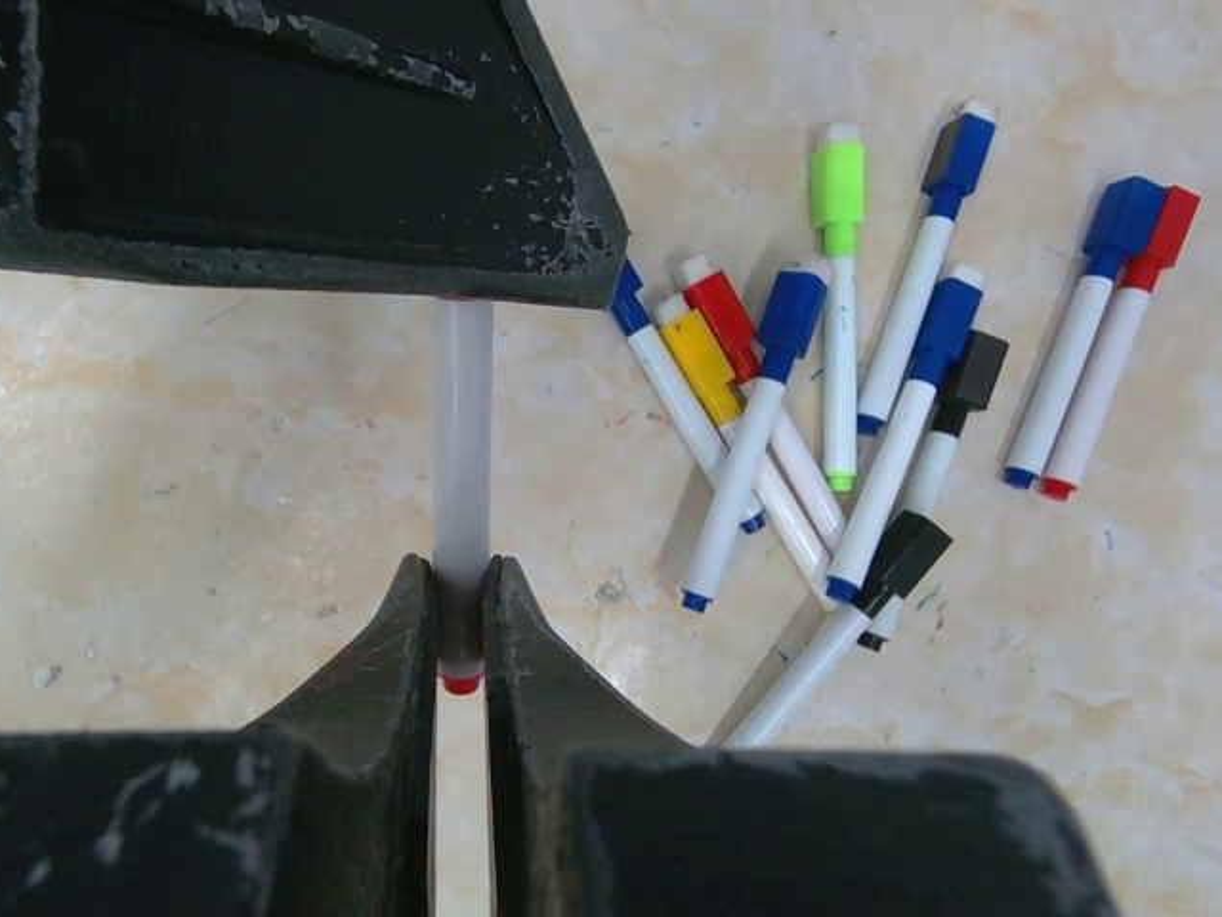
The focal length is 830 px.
The real-world length of the blue cap @ (1135, 199) comes to approximately 0.032 metres.
